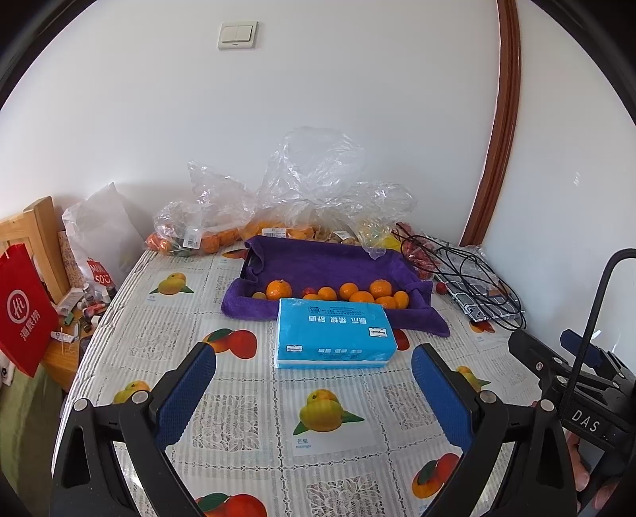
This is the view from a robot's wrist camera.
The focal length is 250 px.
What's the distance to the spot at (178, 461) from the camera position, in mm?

176 mm

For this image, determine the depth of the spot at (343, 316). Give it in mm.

324 mm

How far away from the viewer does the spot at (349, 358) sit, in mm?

302 mm

